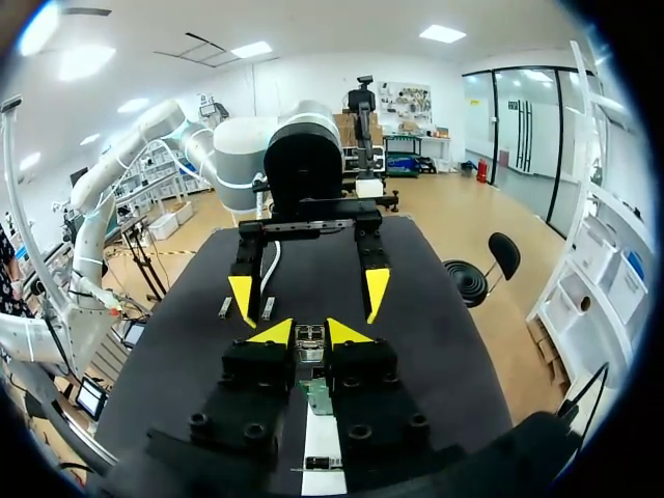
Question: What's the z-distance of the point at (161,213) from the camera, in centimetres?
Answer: 302.1 cm

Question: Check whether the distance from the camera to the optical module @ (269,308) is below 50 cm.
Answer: yes

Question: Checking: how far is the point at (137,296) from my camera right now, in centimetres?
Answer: 154.3 cm

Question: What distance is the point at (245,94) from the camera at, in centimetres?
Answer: 307.1 cm

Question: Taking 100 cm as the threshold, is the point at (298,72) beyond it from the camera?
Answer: yes

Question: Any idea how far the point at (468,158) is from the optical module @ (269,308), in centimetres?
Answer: 503.8 cm

